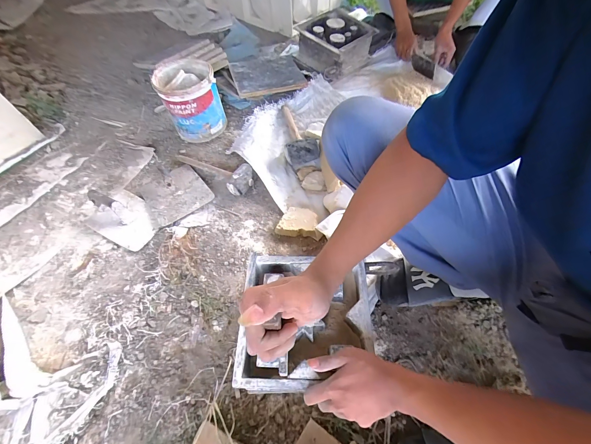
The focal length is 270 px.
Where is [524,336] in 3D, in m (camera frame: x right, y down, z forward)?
(0.318, 0.158, 0.377)

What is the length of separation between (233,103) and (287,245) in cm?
62.5

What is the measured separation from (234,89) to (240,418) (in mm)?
1003

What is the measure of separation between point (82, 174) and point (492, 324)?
1208mm

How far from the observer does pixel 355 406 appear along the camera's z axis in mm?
390

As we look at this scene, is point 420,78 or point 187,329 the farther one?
point 420,78

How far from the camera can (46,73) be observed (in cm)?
114.4

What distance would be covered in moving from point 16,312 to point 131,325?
29.6cm

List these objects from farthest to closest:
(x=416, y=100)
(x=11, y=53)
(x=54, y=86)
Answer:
(x=11, y=53) > (x=54, y=86) > (x=416, y=100)

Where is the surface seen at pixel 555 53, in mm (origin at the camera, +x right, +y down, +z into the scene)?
(187, -121, 195)

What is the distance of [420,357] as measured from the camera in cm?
55.5

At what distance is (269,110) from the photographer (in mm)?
957

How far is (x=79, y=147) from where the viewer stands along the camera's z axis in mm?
962

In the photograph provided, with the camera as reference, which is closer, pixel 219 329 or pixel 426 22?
pixel 219 329

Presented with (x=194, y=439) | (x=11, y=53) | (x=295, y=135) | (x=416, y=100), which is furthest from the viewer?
(x=11, y=53)

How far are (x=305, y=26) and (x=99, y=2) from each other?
4.095 ft

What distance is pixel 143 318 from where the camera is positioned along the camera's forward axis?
0.62 meters

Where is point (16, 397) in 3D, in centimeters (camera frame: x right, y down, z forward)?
(-53.0, 33.4, 51.7)

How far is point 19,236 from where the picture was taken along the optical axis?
771 millimetres

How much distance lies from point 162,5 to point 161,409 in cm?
167.8

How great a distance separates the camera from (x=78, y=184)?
86.7 cm

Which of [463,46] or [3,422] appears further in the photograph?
[463,46]

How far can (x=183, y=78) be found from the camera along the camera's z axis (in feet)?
2.64
